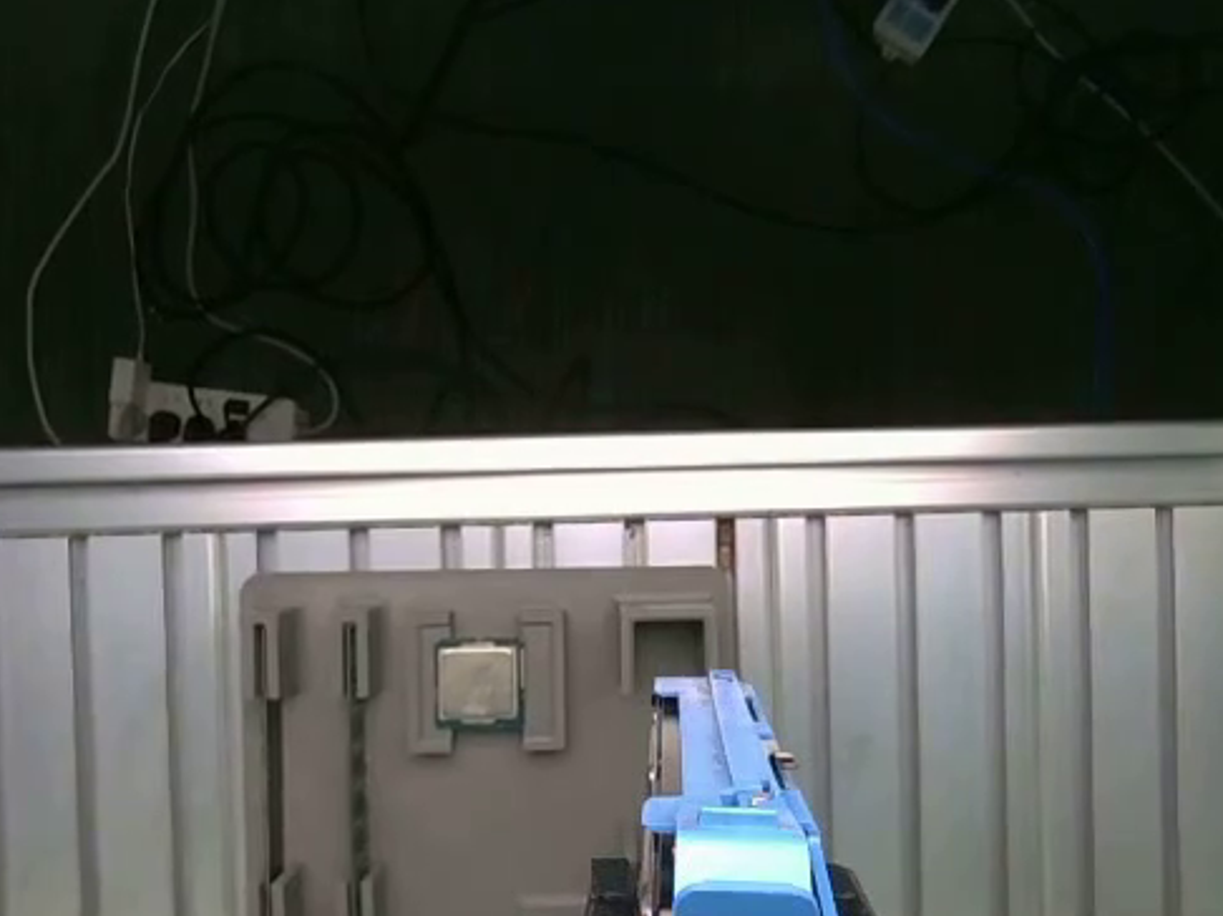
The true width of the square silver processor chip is 3.3 centimeters.
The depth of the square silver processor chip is 41.3 centimeters.
